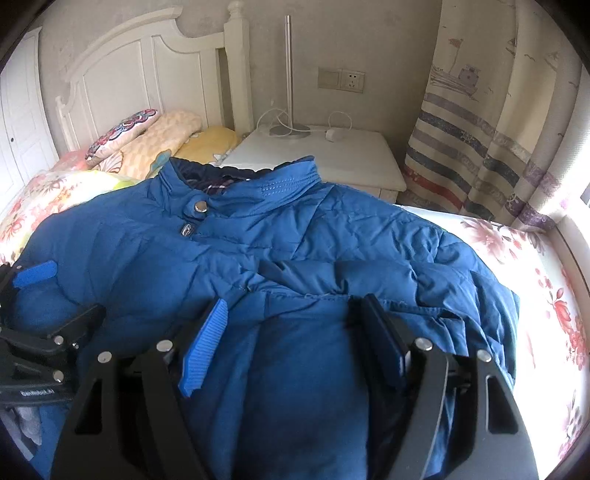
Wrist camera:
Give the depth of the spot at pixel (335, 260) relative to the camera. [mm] 149 millimetres.
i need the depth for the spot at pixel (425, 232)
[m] 0.160 metres.
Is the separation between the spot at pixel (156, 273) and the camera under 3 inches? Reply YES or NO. NO.
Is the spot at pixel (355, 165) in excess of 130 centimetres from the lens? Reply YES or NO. NO.
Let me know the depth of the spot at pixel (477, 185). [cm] 37.4 centimetres.
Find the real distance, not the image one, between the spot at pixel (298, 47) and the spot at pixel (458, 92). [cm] 55.5 centimetres.
